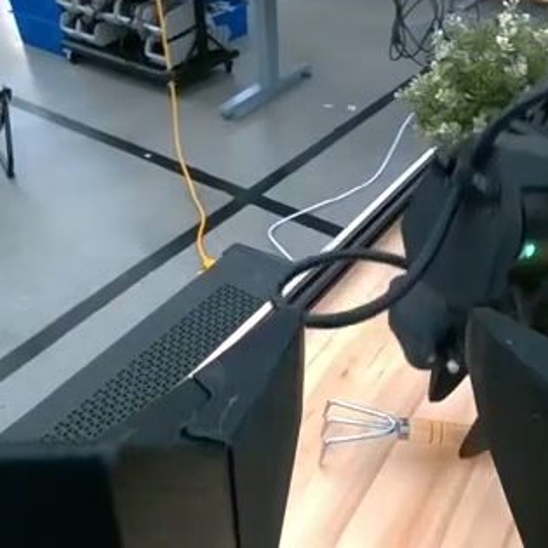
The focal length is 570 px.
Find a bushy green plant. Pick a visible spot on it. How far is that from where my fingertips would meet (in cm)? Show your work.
Where the fingertips would meet: at (390, 338), depth ≈ 11.0 cm
Bushy green plant: at (494, 54), depth ≈ 52.7 cm
Ahead = object depth - fingertip depth = 52.7 - 11.0 = 41.7 cm
Right of the fingertips ≈ 13.7 cm
Down from the fingertips ≈ -19.3 cm
Total distance = sqrt(ahead^2 + right^2 + down^2) = sqrt(41.7^2 + 13.7^2 + (-19.3)^2) = 47.9 cm
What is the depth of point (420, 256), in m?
0.27
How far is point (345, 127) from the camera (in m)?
2.71
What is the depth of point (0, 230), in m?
2.02
